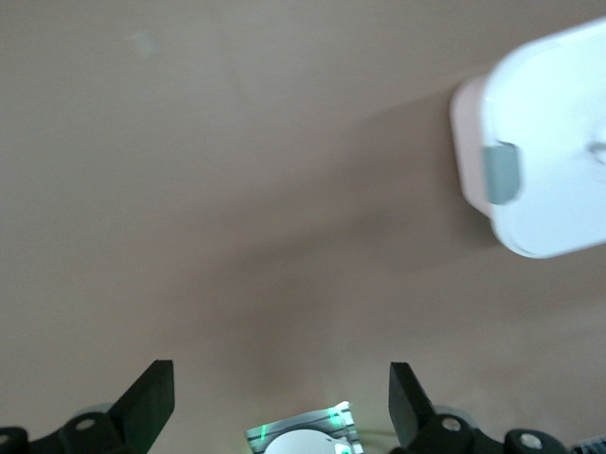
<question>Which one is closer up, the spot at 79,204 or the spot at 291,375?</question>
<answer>the spot at 79,204</answer>
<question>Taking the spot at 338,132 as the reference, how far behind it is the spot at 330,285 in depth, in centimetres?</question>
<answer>7.8 centimetres</answer>
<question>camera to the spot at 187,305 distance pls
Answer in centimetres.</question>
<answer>58.7 centimetres</answer>
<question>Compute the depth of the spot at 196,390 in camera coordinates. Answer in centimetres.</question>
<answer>64.1 centimetres</answer>
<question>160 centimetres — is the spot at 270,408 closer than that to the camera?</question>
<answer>yes</answer>
